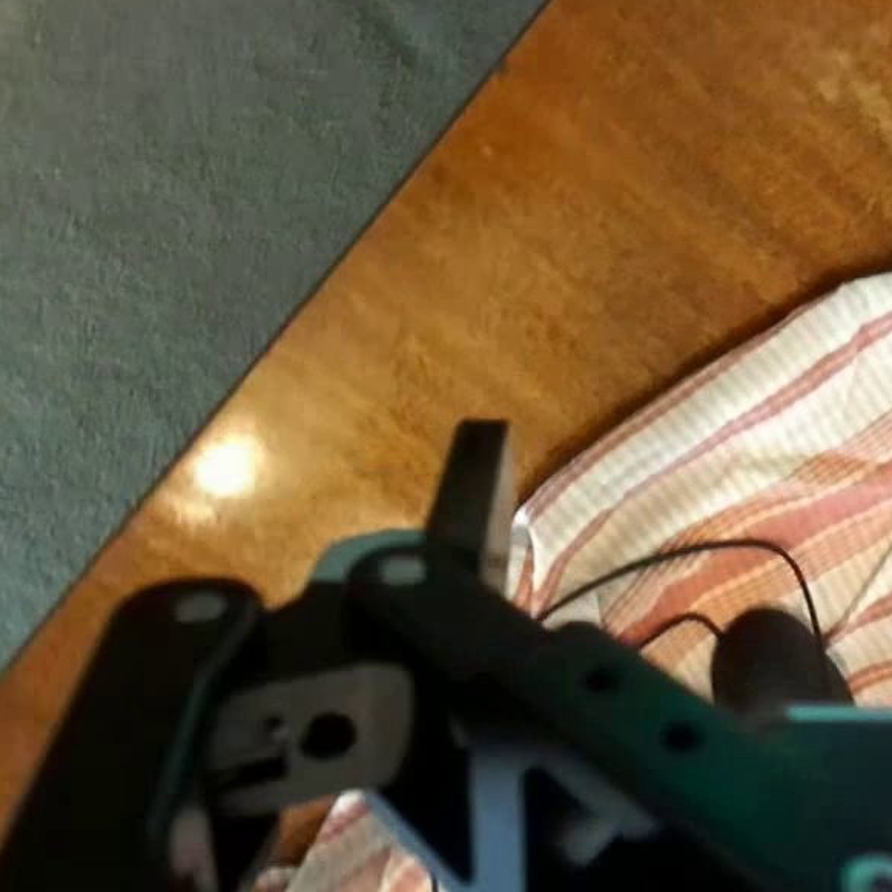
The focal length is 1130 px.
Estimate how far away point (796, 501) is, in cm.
47.6
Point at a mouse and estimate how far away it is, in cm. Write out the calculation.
Position in the image: (774, 671)
Endpoints: (711, 678), (825, 651)
Apparent span = √((825 − 711)² + (678 − 651)²) = 117 px
Actual span ≈ 5.0 cm
Distance = focal length × actual span ÷ apparent span = 1130 × 5.0 ÷ 117 = 48.3 cm
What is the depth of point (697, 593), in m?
0.49
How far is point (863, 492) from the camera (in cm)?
47.9
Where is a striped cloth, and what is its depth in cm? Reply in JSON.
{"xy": [849, 444], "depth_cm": 47.2}
